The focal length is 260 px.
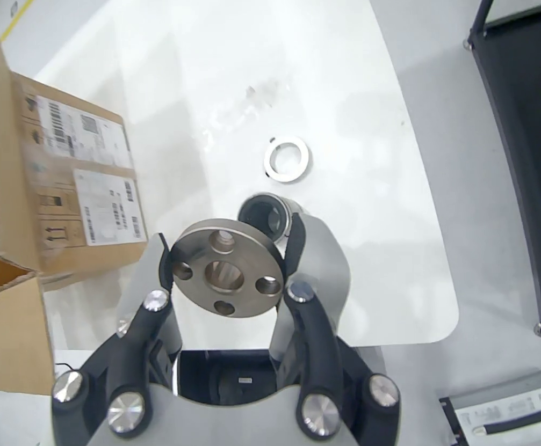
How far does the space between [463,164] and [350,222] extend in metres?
0.666

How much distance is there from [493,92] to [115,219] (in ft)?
3.041

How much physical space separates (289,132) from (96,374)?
28.7cm

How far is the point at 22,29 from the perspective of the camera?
1.702 meters

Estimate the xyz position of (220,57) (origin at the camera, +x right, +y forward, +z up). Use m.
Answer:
(-0.066, 0.328, 0.214)

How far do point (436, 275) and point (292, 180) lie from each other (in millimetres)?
167

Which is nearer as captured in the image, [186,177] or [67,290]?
[186,177]

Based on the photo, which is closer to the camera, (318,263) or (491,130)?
(318,263)

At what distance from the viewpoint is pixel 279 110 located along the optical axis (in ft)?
0.997

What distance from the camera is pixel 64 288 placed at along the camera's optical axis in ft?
1.477

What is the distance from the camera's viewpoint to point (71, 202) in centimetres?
26.8

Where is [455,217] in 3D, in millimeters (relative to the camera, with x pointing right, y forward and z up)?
(504, 755, 15)

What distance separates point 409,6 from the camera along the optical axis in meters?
0.799

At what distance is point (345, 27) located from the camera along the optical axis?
0.911ft

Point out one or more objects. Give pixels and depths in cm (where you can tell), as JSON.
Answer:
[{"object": "holed metal disc", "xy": [226, 277], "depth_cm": 11.7}, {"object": "black handle", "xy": [515, 423]}]

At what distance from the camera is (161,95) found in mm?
361

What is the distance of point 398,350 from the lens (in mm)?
793

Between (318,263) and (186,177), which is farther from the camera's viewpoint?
(186,177)
